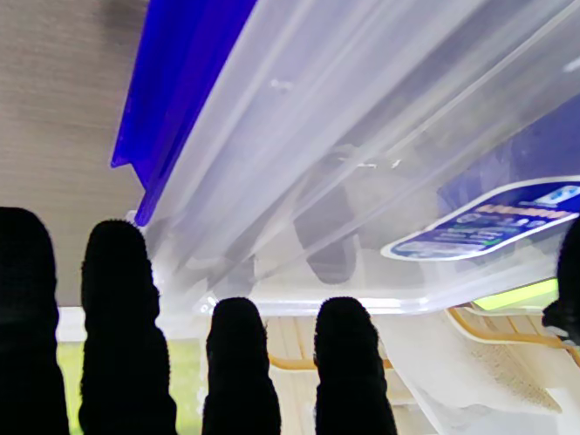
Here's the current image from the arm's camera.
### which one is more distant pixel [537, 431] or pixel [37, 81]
pixel [537, 431]

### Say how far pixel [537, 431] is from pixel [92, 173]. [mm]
588

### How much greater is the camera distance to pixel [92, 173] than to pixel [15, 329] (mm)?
135

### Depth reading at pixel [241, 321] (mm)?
129

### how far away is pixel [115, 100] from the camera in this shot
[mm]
168

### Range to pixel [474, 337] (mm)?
627

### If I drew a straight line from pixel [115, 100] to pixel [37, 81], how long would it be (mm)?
28

